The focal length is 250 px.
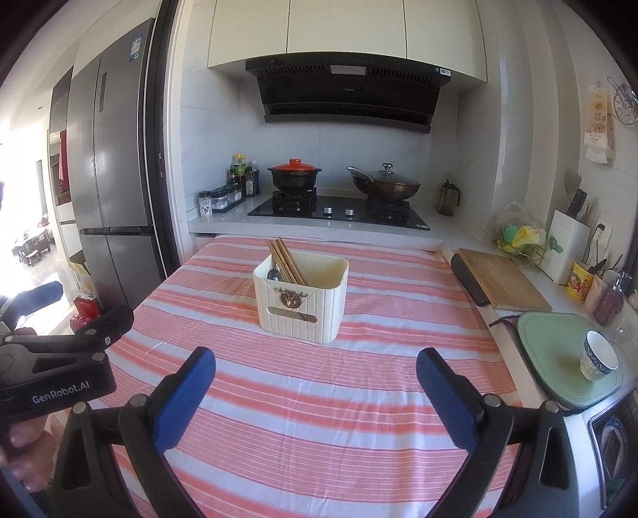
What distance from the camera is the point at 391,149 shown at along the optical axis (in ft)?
3.864

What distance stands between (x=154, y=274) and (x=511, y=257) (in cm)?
156.9

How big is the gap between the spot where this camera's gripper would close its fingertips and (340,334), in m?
0.361

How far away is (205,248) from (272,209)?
355mm

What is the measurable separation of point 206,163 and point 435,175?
121.2 cm

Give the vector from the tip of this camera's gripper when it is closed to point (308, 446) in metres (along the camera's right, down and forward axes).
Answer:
(-0.010, 0.198, 0.148)

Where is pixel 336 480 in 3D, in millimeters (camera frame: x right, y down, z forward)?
(27, 262, 230)

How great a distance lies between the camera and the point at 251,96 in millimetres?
1117

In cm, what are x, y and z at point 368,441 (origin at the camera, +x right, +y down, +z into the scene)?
(7.5, 23.3, 28.2)

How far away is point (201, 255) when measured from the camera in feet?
2.523

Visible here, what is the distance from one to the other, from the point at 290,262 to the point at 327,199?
32.88 inches

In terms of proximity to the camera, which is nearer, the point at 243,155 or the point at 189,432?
the point at 189,432

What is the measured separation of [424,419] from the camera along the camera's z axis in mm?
302

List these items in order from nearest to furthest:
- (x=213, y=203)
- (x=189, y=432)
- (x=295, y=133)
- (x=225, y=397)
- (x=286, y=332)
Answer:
(x=189, y=432) < (x=225, y=397) < (x=286, y=332) < (x=213, y=203) < (x=295, y=133)

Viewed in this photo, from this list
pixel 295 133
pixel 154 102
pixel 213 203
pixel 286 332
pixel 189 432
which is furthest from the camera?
pixel 295 133

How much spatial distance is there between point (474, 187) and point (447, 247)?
17.37 inches

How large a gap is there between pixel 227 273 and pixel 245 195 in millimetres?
760

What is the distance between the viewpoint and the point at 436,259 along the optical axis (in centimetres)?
78.6

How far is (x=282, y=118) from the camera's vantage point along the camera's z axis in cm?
109.9

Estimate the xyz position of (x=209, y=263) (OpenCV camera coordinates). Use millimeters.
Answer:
(-330, -38, 715)

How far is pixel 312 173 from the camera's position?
3.399 ft

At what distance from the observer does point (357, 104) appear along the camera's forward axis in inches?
38.49

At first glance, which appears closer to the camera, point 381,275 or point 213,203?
point 381,275

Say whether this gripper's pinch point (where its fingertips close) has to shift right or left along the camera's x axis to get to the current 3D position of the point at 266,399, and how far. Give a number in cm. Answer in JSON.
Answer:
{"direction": "left", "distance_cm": 7.7}

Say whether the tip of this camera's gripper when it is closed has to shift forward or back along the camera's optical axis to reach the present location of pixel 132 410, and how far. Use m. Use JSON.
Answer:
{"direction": "back", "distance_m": 0.070}

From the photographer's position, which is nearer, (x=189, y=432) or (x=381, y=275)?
(x=189, y=432)

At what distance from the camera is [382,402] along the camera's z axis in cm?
34.0
